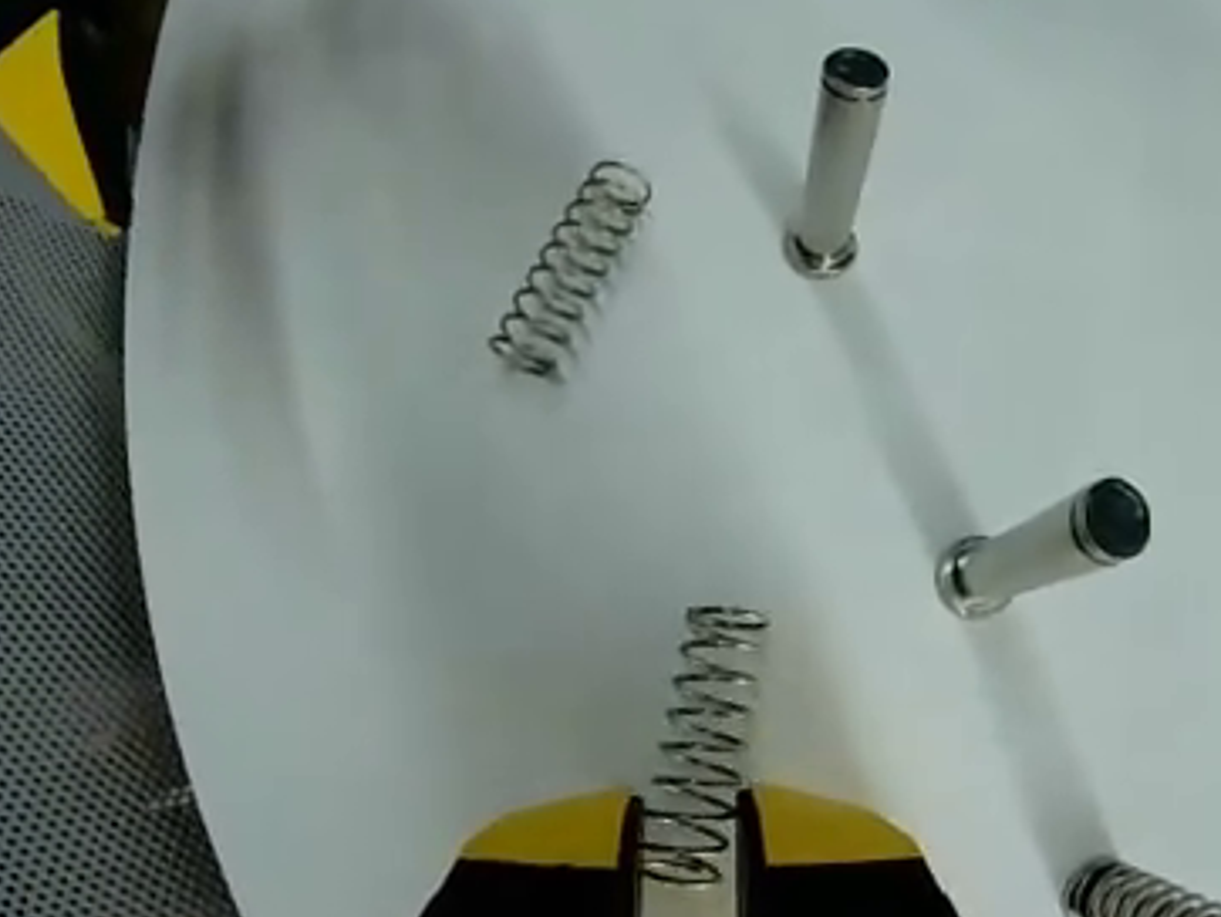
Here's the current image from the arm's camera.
The camera's distance to the spring at 706,740 comes out to 12.9 cm.
Width-wise, the spring at 706,740 comes in at 1.6 cm.
